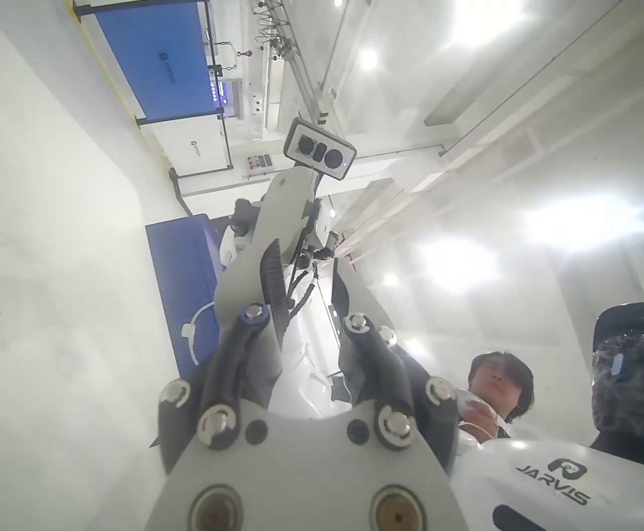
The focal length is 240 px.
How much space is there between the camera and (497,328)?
496.9 centimetres

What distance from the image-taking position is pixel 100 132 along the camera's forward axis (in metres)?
1.97

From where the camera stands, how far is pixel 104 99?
2187 millimetres

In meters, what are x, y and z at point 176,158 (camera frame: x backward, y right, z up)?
(-3.953, -2.295, 1.792)

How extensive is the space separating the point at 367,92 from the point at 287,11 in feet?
6.81

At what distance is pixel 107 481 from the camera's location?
0.845 feet

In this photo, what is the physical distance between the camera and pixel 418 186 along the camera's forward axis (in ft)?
18.10

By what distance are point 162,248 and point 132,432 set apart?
0.52 m

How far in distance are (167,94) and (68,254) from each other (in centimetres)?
363.0

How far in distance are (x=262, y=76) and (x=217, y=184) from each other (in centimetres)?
257.2

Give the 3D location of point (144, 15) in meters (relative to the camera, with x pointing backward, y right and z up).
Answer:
(-2.035, -1.603, 2.374)

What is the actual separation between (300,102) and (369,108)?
5.041 feet

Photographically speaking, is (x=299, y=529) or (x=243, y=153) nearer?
(x=299, y=529)

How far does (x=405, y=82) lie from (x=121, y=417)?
18.702ft

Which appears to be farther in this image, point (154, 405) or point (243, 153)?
point (243, 153)

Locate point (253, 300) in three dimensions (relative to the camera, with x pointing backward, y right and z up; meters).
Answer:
(-0.105, -0.026, -0.015)

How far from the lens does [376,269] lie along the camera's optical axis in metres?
8.11

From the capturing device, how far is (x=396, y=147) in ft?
17.41

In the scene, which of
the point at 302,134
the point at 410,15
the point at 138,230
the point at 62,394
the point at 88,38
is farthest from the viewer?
the point at 410,15

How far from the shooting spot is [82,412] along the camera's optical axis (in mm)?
262

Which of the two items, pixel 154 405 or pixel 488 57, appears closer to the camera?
pixel 154 405

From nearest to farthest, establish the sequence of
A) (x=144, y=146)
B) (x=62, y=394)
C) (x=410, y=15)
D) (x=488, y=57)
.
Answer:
1. (x=62, y=394)
2. (x=144, y=146)
3. (x=410, y=15)
4. (x=488, y=57)

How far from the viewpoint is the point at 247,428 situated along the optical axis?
0.200 feet
